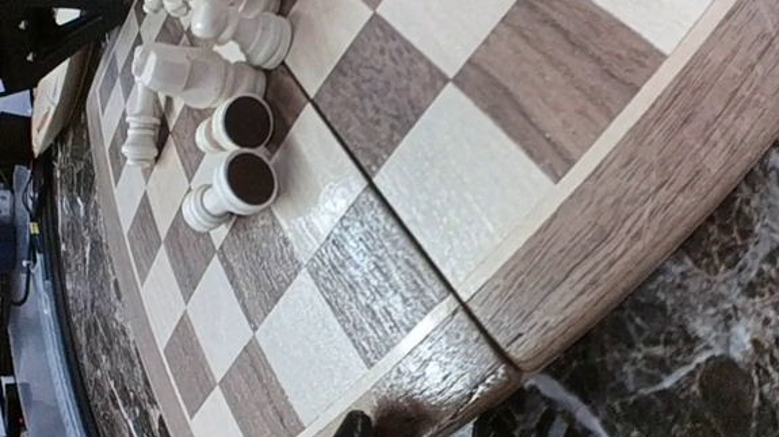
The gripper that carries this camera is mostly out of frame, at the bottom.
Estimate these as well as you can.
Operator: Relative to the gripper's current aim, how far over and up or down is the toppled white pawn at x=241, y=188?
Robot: Left: 4.6 cm / up: 4.0 cm
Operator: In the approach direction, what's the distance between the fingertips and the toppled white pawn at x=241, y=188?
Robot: About 4.1 cm
